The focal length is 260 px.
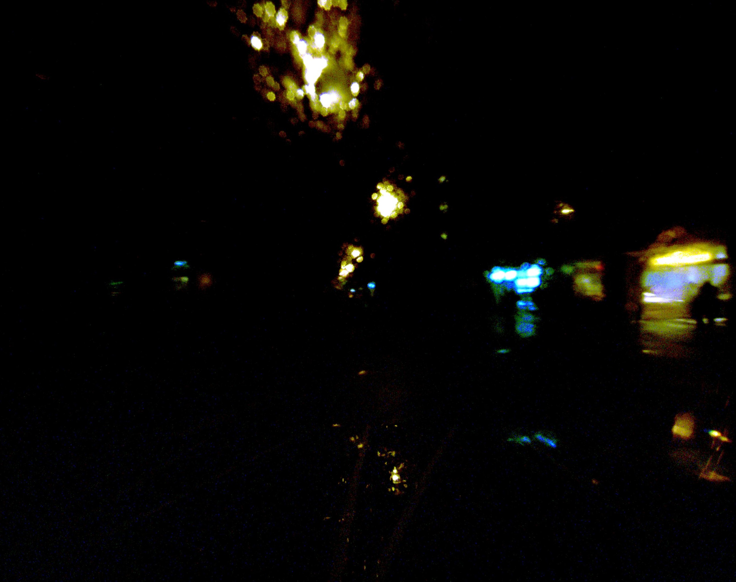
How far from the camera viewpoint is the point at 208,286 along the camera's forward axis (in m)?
16.0

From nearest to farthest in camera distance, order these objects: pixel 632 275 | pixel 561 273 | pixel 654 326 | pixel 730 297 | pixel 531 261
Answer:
1. pixel 730 297
2. pixel 654 326
3. pixel 632 275
4. pixel 561 273
5. pixel 531 261

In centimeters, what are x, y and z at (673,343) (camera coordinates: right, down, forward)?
(917, 150, 778)

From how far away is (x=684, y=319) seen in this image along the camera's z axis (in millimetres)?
9855

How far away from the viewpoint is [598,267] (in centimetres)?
1234

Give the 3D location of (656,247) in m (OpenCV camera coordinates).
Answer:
(10.29, -1.65, 9.26)

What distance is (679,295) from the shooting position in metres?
11.8

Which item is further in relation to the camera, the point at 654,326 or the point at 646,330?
the point at 654,326

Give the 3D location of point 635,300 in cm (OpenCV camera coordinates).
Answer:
(1157, 28, 1123)

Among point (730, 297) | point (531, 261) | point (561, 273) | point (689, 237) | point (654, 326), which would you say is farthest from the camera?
point (531, 261)

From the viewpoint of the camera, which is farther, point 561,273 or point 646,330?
point 561,273

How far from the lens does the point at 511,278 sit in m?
17.9

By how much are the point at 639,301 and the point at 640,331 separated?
2.55m

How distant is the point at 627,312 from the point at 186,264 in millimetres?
22788

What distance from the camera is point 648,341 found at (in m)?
8.25

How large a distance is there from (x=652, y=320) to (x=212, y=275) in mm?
22495

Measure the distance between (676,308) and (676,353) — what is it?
752 centimetres

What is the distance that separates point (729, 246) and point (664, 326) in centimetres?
353

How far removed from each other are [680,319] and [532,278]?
715cm

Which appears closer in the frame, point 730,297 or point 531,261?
point 730,297

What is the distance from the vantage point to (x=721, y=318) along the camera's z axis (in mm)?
8433

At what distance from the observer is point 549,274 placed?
1531cm

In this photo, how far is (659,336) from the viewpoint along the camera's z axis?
345 inches
